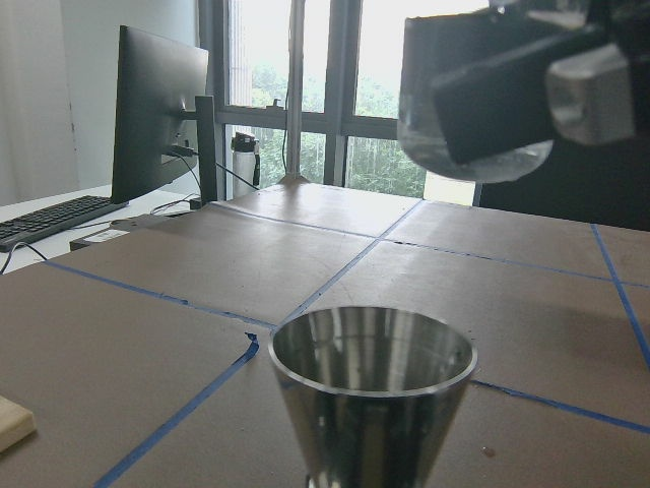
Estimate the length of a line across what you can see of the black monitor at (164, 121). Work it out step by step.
Physical size ≈ 31.1 cm
Opposite edges: (164, 184), (165, 38)
Size in pixels = √((165 - 164)² + (184 - 38)²) = 146 px
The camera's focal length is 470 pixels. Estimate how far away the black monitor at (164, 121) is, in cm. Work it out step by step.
Distance from the camera = focal length · physical size / size in pixels = 470 · 31.1 / 146 = 100.1 cm
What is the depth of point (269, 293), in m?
0.64
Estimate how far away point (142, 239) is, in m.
0.82
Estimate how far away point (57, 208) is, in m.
1.26
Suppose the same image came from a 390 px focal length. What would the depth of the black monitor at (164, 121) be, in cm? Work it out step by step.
Distance from the camera = focal length · physical size / size in pixels = 390 · 31.1 / 146 = 83.1 cm
